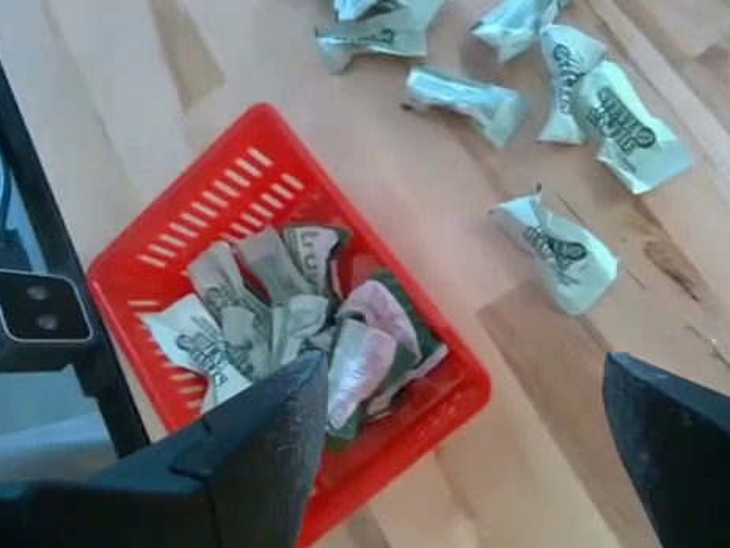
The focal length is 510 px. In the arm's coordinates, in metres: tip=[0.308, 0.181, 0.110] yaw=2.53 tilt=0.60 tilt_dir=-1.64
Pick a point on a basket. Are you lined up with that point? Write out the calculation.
Basket: at (197, 204)
Going straight down, the gripper lands at: (542, 364)
Error right in the picture ≈ -0.142 m
Error up in the picture ≈ 0.070 m
Picture right, in the arm's axes = (cos(yaw), sin(yaw)) = (cos(2.53), sin(2.53)) = (-0.819, 0.574)
Picture up, in the arm's axes = (-sin(yaw), cos(yaw)) = (-0.574, -0.819)
Move = error right * picture right + error up * picture up = -0.142 * (-0.819, 0.574) + 0.070 * (-0.574, -0.819) = (0.076, -0.139) m
New position = tip + move = (0.308, 0.181) + (0.076, -0.139) = (0.384, 0.042) m
Length of the move = sqrt(0.076^2 + (-0.139)^2) = 0.158 m
Lined up (within 0.02 m)? 0.158 >= 0.02, so no
